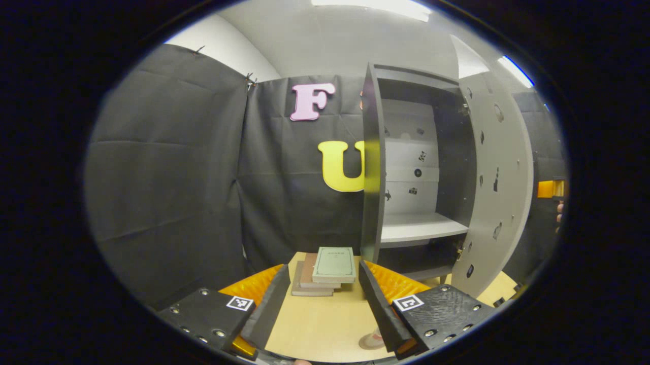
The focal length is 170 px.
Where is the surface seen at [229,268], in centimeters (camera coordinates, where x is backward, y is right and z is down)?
(-71.9, -55.7, 56.2)

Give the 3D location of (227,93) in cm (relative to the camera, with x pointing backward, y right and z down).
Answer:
(-78.4, -65.4, -71.4)

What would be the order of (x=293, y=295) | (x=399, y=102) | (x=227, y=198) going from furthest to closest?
(x=227, y=198)
(x=399, y=102)
(x=293, y=295)

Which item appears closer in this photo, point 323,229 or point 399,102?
point 399,102

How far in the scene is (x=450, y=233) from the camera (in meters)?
0.410

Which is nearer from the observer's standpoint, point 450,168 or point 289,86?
point 450,168

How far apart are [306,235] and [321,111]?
2.945 feet

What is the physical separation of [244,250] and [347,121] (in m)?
1.157

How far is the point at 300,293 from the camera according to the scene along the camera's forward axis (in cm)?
52.3

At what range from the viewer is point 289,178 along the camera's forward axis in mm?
929

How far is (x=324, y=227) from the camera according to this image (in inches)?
36.88

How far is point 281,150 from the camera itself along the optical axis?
3.068 feet

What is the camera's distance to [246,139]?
92.9 cm

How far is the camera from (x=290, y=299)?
19.40 inches

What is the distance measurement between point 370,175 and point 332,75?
95.7 cm

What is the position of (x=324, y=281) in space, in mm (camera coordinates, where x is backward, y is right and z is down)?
(-543, 5, 434)

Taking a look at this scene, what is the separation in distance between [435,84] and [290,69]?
106.34 inches

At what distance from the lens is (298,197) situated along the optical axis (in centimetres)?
92.9

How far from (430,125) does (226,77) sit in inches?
53.59

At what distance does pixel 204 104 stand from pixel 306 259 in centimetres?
114.9

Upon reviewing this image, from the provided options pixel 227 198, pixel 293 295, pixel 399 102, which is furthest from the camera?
pixel 227 198

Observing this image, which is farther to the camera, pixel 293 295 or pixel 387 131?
pixel 387 131

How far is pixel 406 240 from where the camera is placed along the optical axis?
0.431m
